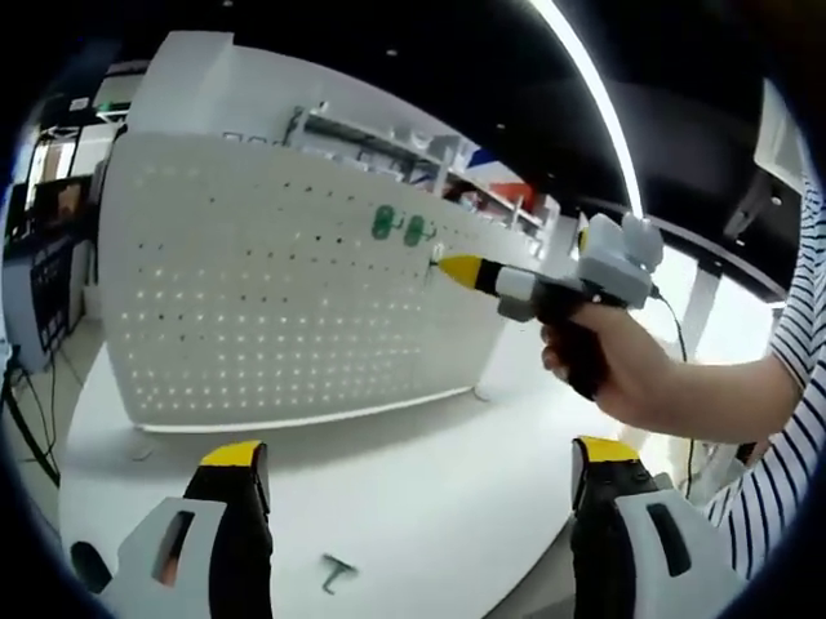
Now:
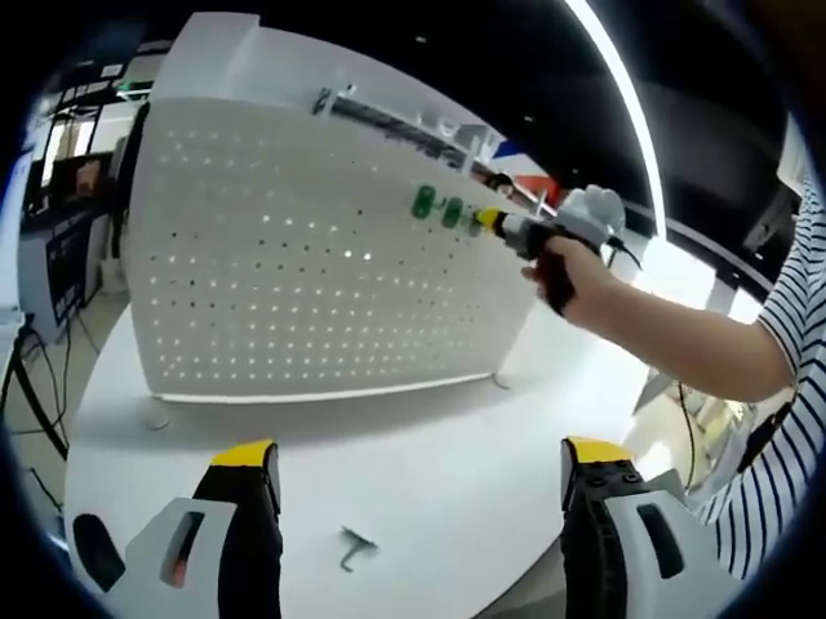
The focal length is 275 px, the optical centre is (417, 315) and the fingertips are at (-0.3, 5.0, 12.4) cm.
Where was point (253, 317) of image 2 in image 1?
[223, 348]
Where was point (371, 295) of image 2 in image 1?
[336, 320]
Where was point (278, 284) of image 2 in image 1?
[247, 313]
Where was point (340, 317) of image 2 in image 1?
[307, 344]
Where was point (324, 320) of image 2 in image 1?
[292, 347]
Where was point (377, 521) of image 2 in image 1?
[359, 544]
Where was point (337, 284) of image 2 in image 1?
[306, 311]
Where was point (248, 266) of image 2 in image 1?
[216, 297]
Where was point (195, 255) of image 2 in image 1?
[163, 289]
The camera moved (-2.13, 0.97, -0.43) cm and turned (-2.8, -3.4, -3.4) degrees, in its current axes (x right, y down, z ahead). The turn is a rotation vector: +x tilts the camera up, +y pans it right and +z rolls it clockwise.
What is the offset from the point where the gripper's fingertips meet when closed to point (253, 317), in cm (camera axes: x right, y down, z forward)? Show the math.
Match in image 1: (223, 348)
Lens distortion: too large to triangulate
Depth: about 28.3 cm
Right of the camera: about -19.3 cm
Down from the camera: about 0.3 cm
Offset = (right, down, depth) - fingertips = (-19.3, 0.3, 28.3) - (-0.3, 5.0, 12.4) = (-19.0, -4.7, 15.9) cm
Would the fingertips close on that exact spot? no
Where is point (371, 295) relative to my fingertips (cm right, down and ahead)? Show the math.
Match in image 1: (336, 320)
Lens distortion: small
Without the rotation = (336, 320) rotated by (2.8, 3.4, 3.4) degrees = (354, 302)
Disparity in x = 354 - 371 = -17 px
Pixels from centre = 354 - 417 = -63 px
Depth = (focal length * move right - pixels from centre * move ahead) / disparity = (275 * (-2.13) - (-63) * (-0.43)) / (-17) = (-585.75 - 27.09) / (-17) = -612.84 / (-17) = 36.0 cm
Right of the camera = (x - centre x) * depth / focal length = (371 - 417) * 36.0 / 275 = -6.0 cm
Down from the camera = (y - centre y) * depth / focal length = (295 - 315) * 36.0 / 275 = -2.6 cm
Offset = (right, down, depth) - fingertips = (-6.0, -2.6, 36.0) - (-0.3, 5.0, 12.4) = (-5.7, -7.6, 23.6) cm
Would the fingertips close on that exact spot? no
